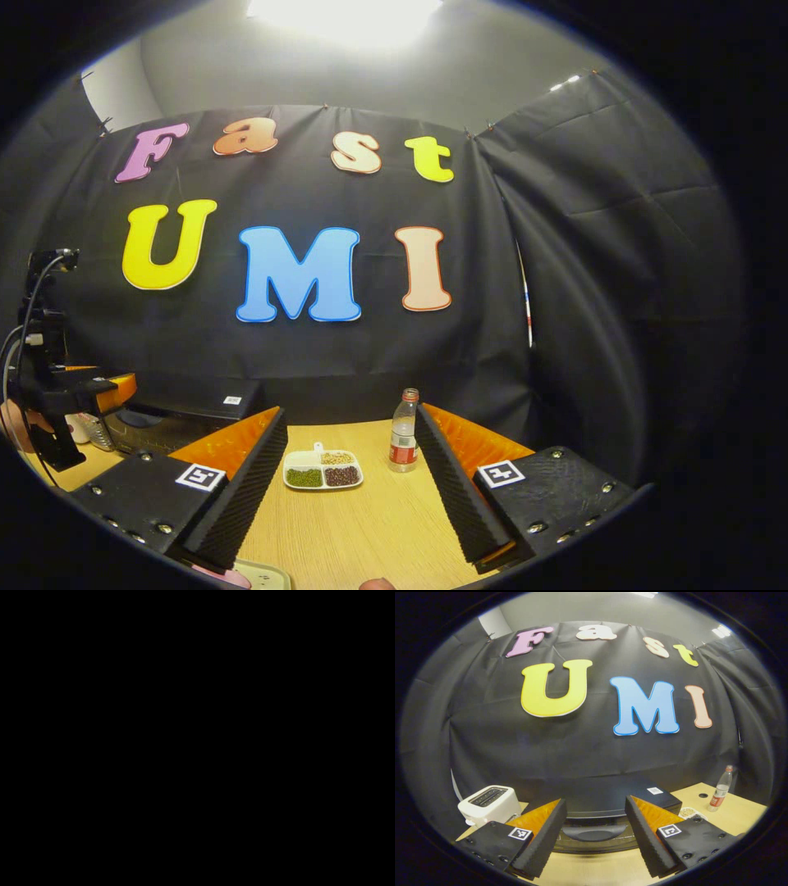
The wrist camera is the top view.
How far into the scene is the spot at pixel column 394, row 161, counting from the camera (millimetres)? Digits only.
831
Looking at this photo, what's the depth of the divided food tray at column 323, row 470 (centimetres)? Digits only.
38.3
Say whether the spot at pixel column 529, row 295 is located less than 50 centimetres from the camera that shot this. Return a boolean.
false
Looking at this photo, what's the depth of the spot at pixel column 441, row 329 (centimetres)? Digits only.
77.1
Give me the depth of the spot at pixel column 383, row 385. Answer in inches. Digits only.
26.6
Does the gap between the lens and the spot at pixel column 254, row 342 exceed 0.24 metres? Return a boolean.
true
